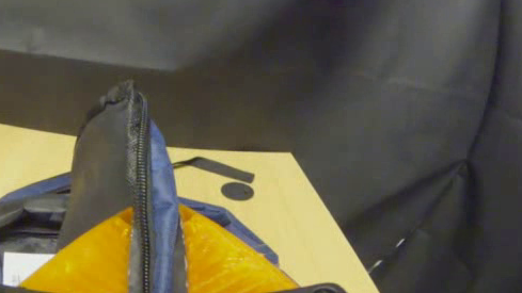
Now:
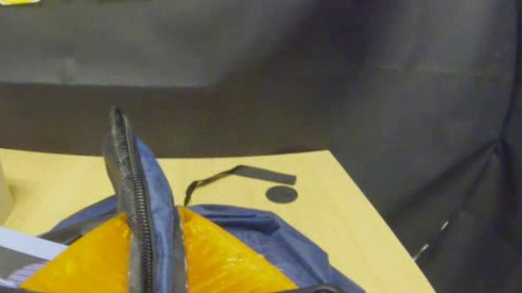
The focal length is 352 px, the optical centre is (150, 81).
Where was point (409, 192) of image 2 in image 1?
[368, 204]
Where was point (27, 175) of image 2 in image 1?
out of view
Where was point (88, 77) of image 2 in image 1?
[52, 50]
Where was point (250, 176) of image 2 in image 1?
[207, 169]
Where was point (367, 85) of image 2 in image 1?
[336, 89]
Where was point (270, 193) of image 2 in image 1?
[226, 189]
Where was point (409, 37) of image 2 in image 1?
[385, 45]
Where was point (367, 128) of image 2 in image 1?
[331, 133]
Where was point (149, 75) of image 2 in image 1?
[114, 53]
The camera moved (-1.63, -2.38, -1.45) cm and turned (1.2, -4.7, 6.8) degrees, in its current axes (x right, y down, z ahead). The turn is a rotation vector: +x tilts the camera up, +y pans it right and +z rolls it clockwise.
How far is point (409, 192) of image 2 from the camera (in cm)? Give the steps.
Same point in image 1: (368, 204)
Lens distortion: too large to triangulate
Depth ≈ 57.7 cm
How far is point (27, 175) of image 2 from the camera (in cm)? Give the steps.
Same point in image 1: out of view, so can't triangulate
Depth ≈ 62.7 cm
